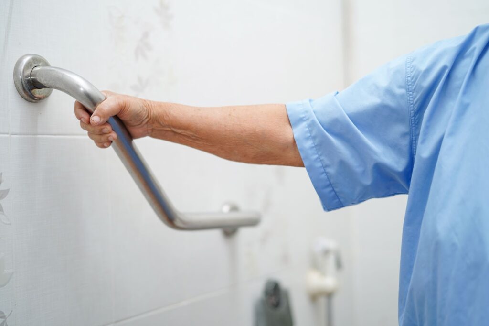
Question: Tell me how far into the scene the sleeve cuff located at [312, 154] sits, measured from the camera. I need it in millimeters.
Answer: Roughly 1017 mm from the viewpoint.

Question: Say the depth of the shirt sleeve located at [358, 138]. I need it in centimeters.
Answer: 99.3 cm from the camera.

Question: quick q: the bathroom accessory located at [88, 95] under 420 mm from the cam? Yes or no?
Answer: no

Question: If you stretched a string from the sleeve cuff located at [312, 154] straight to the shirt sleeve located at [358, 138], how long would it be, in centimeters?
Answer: ~7.2 cm

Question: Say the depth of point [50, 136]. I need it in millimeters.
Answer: Maybe 997 mm.

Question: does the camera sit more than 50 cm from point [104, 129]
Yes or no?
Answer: yes

